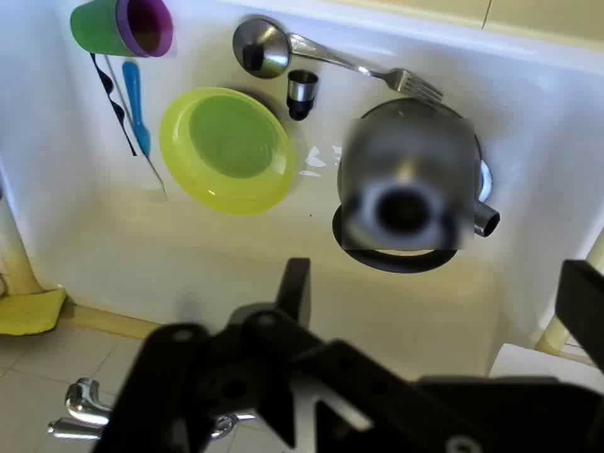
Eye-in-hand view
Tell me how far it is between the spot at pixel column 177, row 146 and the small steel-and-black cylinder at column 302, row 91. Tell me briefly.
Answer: roughly 19.6 cm
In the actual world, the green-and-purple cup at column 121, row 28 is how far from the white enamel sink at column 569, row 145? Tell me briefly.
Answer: About 53.0 cm.
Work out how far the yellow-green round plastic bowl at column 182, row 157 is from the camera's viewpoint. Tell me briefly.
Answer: About 65.6 cm from the camera.
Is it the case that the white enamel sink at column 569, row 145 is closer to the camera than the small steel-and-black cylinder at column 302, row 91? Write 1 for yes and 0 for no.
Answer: 1
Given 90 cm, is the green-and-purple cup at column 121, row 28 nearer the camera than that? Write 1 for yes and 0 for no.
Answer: 1
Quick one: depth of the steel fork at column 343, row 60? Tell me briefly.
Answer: Its depth is about 55.3 cm.
